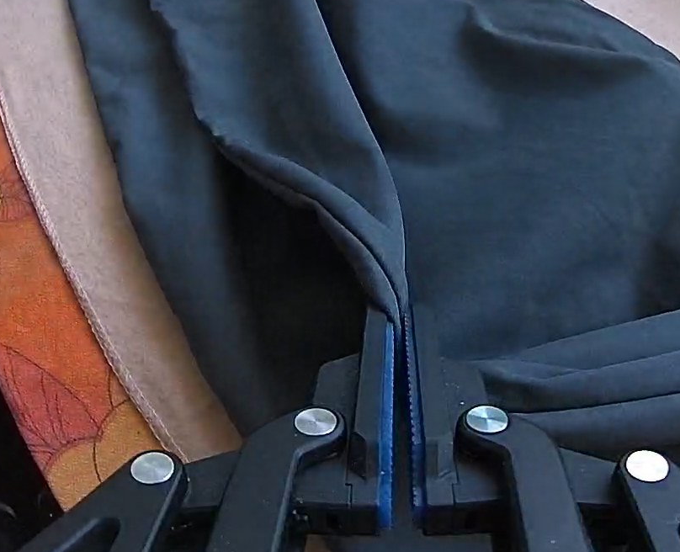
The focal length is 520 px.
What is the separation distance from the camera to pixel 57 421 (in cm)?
16.8

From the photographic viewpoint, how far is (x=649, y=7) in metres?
0.263

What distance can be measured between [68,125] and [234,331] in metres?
0.148

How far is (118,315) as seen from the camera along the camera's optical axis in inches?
7.23

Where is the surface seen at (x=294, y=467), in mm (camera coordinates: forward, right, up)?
(73, -7, -29)

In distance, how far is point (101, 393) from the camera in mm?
174

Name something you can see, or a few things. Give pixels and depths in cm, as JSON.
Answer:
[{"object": "dark matte pants", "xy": [470, 125], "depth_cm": 19.0}, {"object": "peach towel", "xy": [41, 125], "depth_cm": 22.5}]

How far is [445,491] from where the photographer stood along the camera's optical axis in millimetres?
71

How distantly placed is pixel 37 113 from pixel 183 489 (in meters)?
0.237

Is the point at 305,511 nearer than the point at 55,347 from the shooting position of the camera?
Yes

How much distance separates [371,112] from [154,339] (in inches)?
4.68

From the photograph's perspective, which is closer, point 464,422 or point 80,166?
point 464,422

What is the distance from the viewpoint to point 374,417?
8.4 centimetres

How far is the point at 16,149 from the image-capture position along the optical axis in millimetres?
219

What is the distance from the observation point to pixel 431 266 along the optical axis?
0.542 feet

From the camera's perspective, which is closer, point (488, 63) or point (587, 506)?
point (587, 506)

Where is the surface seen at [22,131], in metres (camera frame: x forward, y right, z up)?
(0.225, -0.168, 0.067)

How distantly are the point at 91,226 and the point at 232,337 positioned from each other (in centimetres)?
8.9
